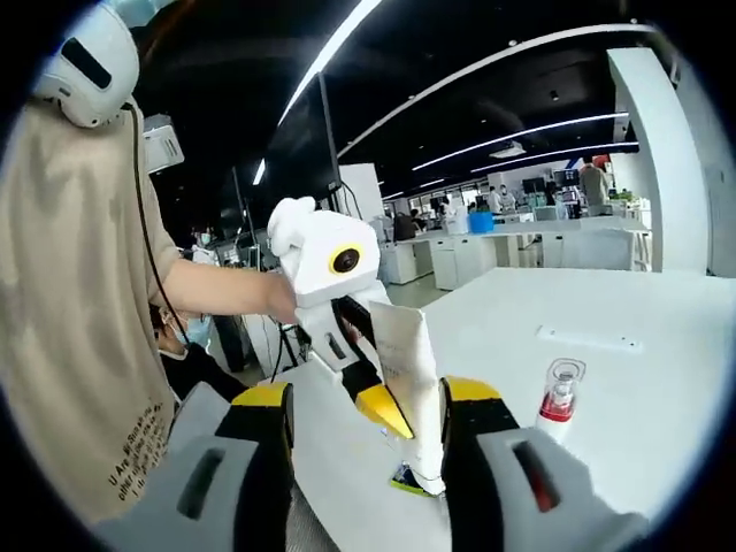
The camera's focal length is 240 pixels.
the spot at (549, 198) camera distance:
3.54 meters
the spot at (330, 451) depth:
0.31 meters
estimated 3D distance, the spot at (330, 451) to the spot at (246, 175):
4.33 meters
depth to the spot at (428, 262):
3.97 meters
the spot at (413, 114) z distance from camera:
3.05 meters
